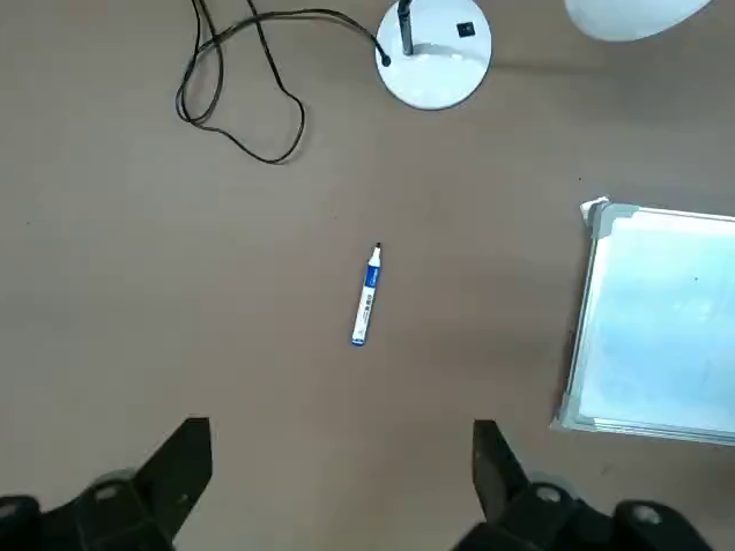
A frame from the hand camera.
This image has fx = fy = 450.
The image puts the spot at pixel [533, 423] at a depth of 597 mm.
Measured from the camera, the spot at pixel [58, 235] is 595 mm away.
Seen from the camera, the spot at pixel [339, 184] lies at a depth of 573 mm.
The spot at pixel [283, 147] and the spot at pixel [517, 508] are 542 mm apart.
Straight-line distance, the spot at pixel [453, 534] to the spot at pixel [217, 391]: 383 mm.
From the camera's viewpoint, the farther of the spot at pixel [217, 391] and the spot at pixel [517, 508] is the spot at pixel [217, 391].
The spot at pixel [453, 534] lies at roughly 616 mm from the camera.
